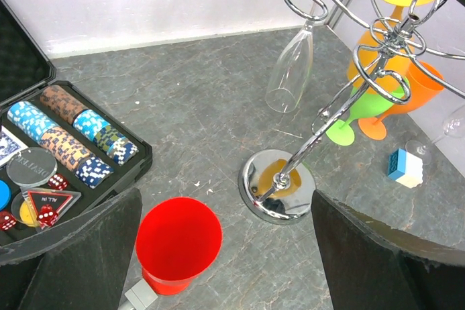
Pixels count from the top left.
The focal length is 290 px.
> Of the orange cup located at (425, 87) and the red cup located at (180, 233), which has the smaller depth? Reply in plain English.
Between the orange cup located at (425, 87) and the red cup located at (180, 233), the lens is nearest to the red cup.
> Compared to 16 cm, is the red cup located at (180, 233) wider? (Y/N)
N
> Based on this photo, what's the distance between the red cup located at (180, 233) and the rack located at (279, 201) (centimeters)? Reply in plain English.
The actual distance between the red cup located at (180, 233) and the rack located at (279, 201) is close to 21.9 cm.
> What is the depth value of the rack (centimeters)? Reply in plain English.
The distance from the camera to the rack is 49.7 cm.
